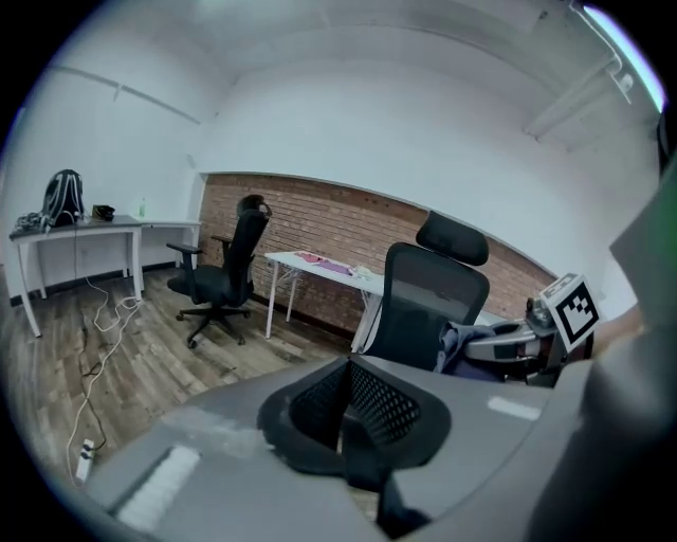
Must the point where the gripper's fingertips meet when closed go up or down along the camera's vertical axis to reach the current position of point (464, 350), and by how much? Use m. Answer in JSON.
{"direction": "down", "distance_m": 0.052}

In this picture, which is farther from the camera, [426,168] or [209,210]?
[209,210]

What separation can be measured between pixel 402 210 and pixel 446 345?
4.434 feet

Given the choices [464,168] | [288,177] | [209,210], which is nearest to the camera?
[464,168]

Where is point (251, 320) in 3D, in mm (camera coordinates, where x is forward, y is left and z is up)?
(1386, 913, -408)

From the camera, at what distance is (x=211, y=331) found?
104.3cm

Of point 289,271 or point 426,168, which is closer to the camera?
point 426,168

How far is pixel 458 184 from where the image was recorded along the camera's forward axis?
1038 millimetres

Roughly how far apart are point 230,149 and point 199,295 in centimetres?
174.6

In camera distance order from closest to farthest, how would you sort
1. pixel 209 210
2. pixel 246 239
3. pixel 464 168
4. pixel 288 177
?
1. pixel 246 239
2. pixel 464 168
3. pixel 288 177
4. pixel 209 210

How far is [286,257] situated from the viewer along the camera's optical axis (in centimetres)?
104.7

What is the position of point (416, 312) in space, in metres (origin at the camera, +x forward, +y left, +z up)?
(0.589, -0.279, -0.136)

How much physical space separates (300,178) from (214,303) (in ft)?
4.123

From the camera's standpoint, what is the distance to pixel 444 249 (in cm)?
59.2

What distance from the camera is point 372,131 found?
1072 millimetres

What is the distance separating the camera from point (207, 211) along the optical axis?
5.490 feet

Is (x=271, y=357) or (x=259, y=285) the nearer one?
(x=271, y=357)

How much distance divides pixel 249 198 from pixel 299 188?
0.709 m

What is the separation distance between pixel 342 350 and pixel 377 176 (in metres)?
1.560

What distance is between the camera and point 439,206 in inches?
43.95

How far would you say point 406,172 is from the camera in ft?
3.631

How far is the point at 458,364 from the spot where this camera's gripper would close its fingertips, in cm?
19.2

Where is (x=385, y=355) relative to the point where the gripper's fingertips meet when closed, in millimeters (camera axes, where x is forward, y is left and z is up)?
(480, -152, -254)

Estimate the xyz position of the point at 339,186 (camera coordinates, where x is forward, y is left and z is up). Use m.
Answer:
(1.347, 0.058, 0.845)

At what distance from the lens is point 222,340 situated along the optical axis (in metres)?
1.023

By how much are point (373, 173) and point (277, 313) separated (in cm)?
166.1

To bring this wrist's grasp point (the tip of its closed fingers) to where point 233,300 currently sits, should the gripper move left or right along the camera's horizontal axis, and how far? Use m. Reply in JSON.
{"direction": "left", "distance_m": 0.762}
